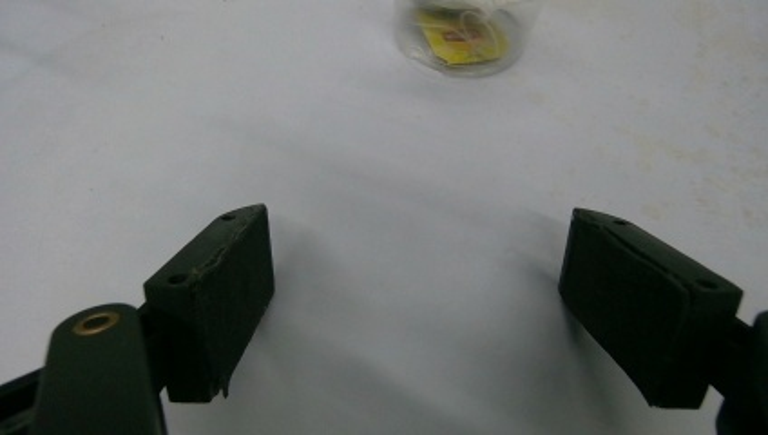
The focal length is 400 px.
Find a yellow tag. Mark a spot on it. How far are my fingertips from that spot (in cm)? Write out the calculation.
Where the fingertips would meet: at (414, 240), depth ≈ 11.2 cm
Yellow tag: at (464, 40), depth ≈ 14.6 cm
Forward = object depth - fingertip depth = 14.6 - 11.2 = 3.4 cm
Right of the fingertips ≈ 2.1 cm
Down from the fingertips ≈ -7.2 cm
Straight-line distance = √(forward² + right² + down²) = √(3.4² + 2.1² + (-7.2)²) = 8.2 cm
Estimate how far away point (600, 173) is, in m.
0.120
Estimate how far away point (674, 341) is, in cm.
6.2
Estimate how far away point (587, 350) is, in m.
0.096
